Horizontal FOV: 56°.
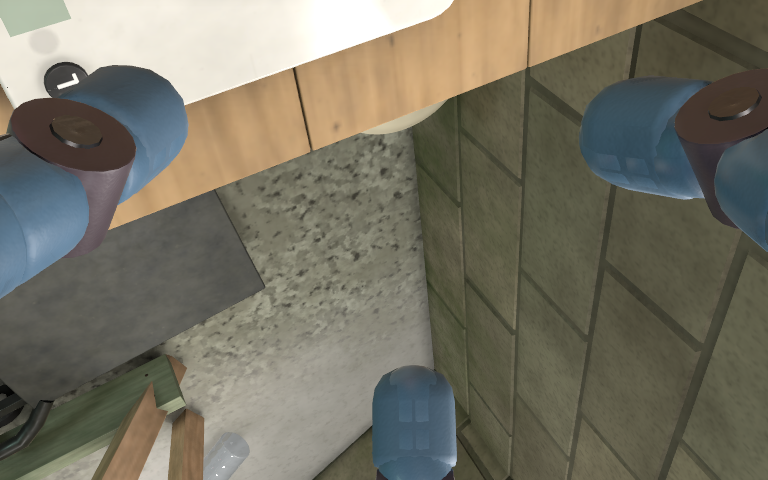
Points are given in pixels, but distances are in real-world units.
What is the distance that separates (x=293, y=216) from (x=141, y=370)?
0.458 m

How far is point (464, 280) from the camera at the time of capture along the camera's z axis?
63.65 inches

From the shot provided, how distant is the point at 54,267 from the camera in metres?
1.197

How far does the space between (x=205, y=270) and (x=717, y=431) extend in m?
0.894

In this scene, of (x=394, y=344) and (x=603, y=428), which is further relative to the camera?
(x=394, y=344)

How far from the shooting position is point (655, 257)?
927 mm

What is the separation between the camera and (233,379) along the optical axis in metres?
1.758

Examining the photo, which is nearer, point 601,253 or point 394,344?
point 601,253

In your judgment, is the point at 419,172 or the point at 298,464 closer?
the point at 419,172

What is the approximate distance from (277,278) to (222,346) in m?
0.215

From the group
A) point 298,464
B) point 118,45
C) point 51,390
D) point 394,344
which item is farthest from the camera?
point 298,464

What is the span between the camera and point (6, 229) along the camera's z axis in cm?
8.1

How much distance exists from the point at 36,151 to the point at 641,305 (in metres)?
0.998

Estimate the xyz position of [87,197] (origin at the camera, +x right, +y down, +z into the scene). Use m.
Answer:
(-0.039, -0.006, 0.096)

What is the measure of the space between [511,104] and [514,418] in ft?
2.792

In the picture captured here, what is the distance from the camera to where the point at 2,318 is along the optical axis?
120.9cm

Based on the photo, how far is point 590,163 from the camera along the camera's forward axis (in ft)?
0.392

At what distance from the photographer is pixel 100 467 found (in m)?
1.293

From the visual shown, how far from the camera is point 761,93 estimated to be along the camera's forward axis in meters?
0.096

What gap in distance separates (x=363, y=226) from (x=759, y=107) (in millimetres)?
1558

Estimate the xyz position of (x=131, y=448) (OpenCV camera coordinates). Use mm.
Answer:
(-464, 383, 1324)

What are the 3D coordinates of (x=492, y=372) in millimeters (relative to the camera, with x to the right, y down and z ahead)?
(252, 308, 1672)

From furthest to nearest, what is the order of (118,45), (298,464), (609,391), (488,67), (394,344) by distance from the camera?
(298,464), (394,344), (609,391), (488,67), (118,45)
